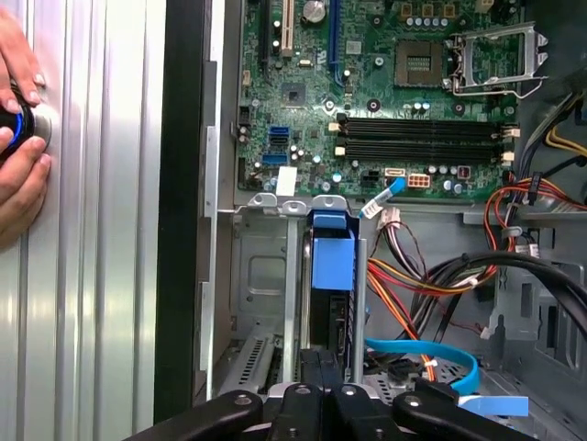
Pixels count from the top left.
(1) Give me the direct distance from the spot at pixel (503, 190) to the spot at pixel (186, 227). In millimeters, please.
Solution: 257 mm
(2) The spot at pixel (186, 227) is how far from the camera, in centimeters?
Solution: 17.2 cm
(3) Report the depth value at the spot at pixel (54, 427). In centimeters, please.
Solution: 35.7 cm
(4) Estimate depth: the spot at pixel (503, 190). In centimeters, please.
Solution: 29.5 cm
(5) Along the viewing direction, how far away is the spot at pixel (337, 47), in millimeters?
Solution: 321 mm
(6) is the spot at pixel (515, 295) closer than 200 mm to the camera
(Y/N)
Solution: N
